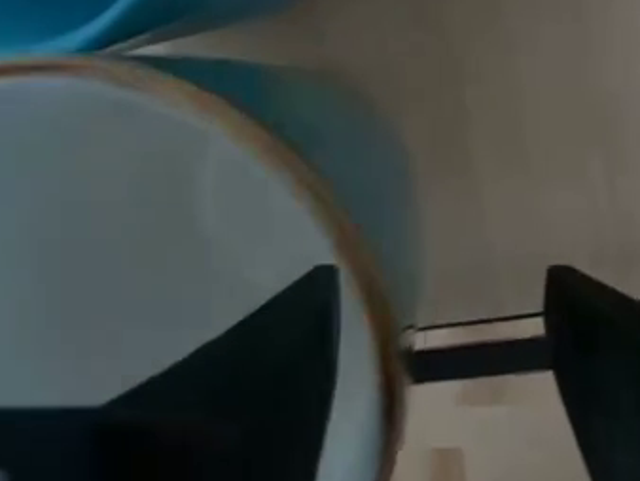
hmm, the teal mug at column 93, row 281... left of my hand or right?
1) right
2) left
2) left

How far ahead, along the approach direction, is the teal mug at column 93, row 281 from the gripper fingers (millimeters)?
7 mm

